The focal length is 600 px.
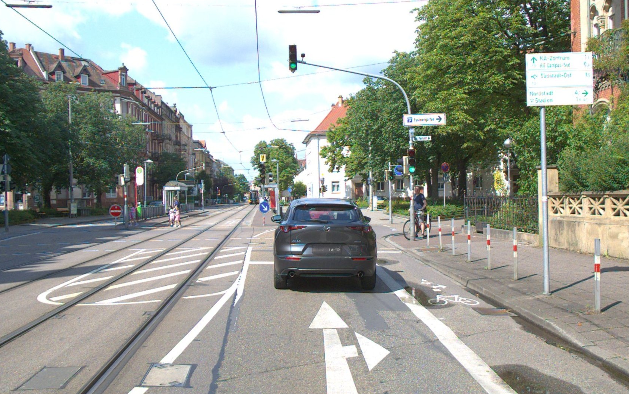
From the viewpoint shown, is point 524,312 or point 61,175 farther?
point 61,175

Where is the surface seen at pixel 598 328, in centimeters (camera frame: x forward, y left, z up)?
(693, -330, -145)

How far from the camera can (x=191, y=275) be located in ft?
39.3

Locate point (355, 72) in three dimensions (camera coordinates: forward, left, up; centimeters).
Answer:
(2088, -141, 411)

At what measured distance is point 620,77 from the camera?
61.2ft

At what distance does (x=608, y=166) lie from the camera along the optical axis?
12.9m

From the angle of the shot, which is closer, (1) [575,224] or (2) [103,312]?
(2) [103,312]

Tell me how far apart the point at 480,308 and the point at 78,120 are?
5708cm

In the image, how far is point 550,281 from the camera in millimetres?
9071

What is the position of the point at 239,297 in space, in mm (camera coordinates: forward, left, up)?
(9460, 1175, -1502)

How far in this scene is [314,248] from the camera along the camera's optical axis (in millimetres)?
9712

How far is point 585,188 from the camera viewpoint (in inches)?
557

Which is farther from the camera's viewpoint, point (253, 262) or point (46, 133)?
point (46, 133)

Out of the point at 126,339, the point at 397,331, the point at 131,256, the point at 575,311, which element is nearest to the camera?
the point at 126,339

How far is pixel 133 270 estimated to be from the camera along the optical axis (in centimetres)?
1303

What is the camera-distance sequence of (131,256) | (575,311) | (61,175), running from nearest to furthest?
(575,311)
(131,256)
(61,175)

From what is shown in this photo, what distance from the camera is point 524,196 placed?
17.6 m

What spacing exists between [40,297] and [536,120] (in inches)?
507

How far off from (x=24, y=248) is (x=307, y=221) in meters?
15.6

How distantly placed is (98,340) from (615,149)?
1158 centimetres

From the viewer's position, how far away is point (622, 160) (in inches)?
509

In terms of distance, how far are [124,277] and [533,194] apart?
460 inches

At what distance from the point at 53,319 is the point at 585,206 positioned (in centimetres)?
1158
